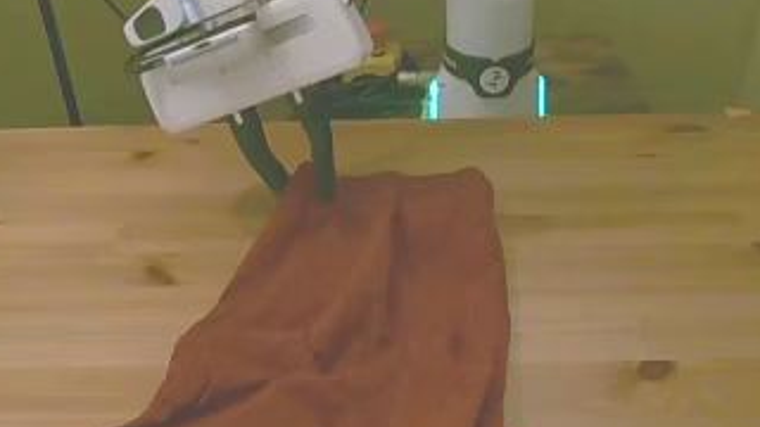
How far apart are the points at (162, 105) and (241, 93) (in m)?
0.075
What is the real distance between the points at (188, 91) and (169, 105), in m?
0.024
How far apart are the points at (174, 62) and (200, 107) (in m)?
0.044
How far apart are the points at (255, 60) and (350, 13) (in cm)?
8.8
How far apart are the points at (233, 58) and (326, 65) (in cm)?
8.0
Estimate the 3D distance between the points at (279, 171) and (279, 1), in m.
0.156
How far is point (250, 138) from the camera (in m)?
0.796
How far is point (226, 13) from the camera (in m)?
0.741
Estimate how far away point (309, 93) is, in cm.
76.6
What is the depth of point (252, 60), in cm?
76.1
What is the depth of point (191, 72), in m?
0.783
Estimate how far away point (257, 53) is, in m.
0.758
